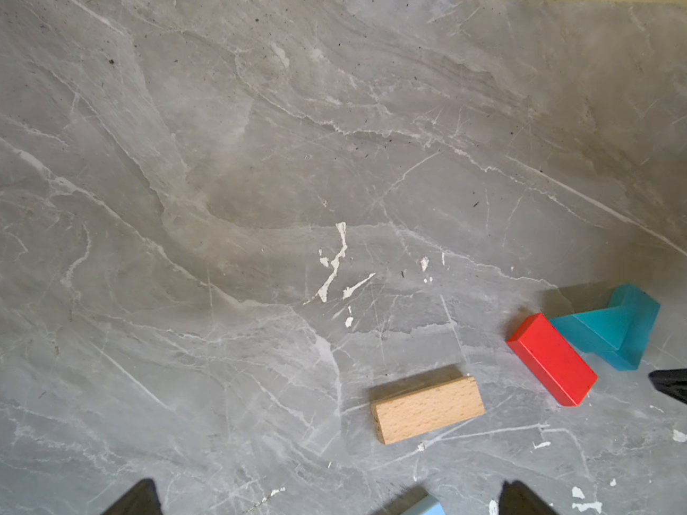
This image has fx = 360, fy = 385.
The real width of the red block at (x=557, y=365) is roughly 33 mm.
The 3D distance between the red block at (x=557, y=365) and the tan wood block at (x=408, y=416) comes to 118 mm.
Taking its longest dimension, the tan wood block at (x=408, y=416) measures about 76 mm.
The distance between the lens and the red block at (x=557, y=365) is 257 mm.
